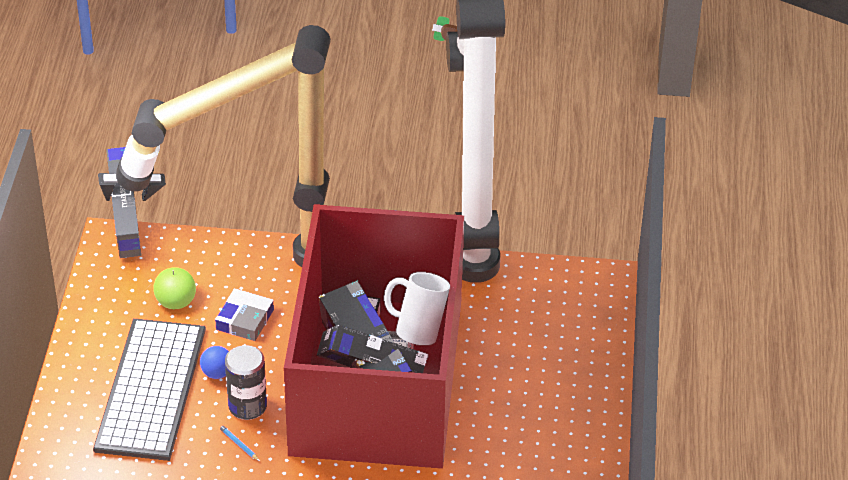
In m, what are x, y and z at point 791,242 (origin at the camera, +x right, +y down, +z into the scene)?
(0.883, 0.006, 5.252)

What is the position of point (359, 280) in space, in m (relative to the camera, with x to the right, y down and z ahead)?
(-0.114, 0.072, 3.866)

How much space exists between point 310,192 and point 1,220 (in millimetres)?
534

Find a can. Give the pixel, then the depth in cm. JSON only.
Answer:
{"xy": [246, 382], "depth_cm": 363.0}

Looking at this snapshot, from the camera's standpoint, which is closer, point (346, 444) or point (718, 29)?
point (346, 444)

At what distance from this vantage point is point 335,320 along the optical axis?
365.1 centimetres

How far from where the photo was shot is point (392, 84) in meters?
5.645

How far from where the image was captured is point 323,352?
142.29 inches

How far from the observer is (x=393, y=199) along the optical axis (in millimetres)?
5339

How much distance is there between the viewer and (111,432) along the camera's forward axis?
11.993 ft

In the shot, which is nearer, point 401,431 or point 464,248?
point 401,431

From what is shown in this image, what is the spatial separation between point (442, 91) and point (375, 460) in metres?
2.134

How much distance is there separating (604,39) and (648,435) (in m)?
2.674

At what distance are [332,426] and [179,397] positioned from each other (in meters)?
0.298

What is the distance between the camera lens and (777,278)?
203.34 inches

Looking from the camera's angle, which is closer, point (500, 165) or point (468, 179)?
point (468, 179)

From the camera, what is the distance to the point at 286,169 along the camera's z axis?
5.410 meters

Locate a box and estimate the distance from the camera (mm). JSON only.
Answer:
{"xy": [124, 211], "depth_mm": 3890}

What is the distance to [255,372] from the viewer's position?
362.1 centimetres
